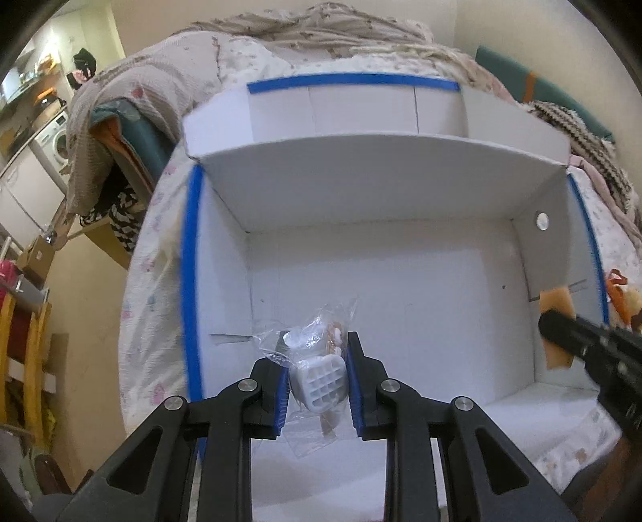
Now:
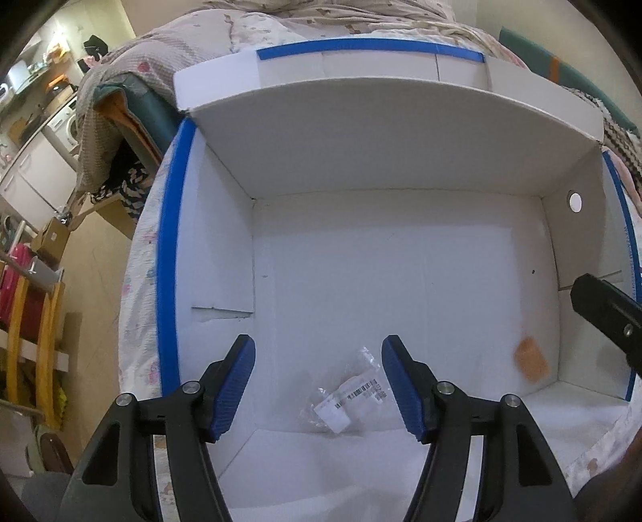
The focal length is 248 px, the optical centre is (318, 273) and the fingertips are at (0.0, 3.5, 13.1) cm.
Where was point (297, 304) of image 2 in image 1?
[291, 328]
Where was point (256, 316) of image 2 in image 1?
[254, 340]
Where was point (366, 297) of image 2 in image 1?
[351, 321]
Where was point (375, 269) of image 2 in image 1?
[360, 295]
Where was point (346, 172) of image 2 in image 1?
[332, 209]
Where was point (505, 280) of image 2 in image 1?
[477, 298]
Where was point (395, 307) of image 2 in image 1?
[377, 329]
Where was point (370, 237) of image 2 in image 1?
[355, 267]
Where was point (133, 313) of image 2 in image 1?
[134, 338]
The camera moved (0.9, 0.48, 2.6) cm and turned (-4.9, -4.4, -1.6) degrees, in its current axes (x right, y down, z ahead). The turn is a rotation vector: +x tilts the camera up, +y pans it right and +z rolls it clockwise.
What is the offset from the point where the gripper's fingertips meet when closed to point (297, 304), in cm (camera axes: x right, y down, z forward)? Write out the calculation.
In image 1: (291, 328)
Lens distortion: small
With the camera's turn undone = (291, 328) rotated by (4.9, 4.4, 1.6) degrees = (309, 305)
Parallax in x = 309 - 297 = 12 px
Pixels from centre = 309 - 318 = -9 px
Depth = (focal length * move right - pixels from centre * move ahead) / parallax = (248 * 0.9 - (-9) * 2.6) / 12 = (223.2 - (-23.4)) / 12 = 246.6 / 12 = 20.6 cm
Right of the camera = (x - centre x) * depth / focal length = (297 - 318) * 20.6 / 248 = -1.7 cm
Down from the camera = (y - centre y) * depth / focal length = (304 - 273) * 20.6 / 248 = 2.6 cm
Offset = (right, down, depth) - fingertips = (-1.7, 2.6, 20.6) - (0.0, 3.5, 13.1) = (-1.7, -0.9, 7.5) cm
Between the fingers? no
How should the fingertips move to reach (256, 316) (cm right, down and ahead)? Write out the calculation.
In image 1: (254, 340)
Lens distortion: small
With the camera's turn undone = (254, 340) rotated by (4.9, 4.4, 1.6) degrees = (273, 315)
Parallax in x = 273 - 256 = 17 px
Pixels from centre = 273 - 318 = -45 px
Depth = (focal length * move right - pixels from centre * move ahead) / parallax = (248 * 0.9 - (-45) * 2.6) / 17 = (223.2 - (-117)) / 17 = 340.2 / 17 = 20.0 cm
Right of the camera ≈ -5.2 cm
Down from the camera ≈ 3.6 cm
Offset = (right, down, depth) - fingertips = (-5.2, 3.6, 20.0) - (0.0, 3.5, 13.1) = (-5.2, 0.1, 6.9) cm
Between the fingers? no
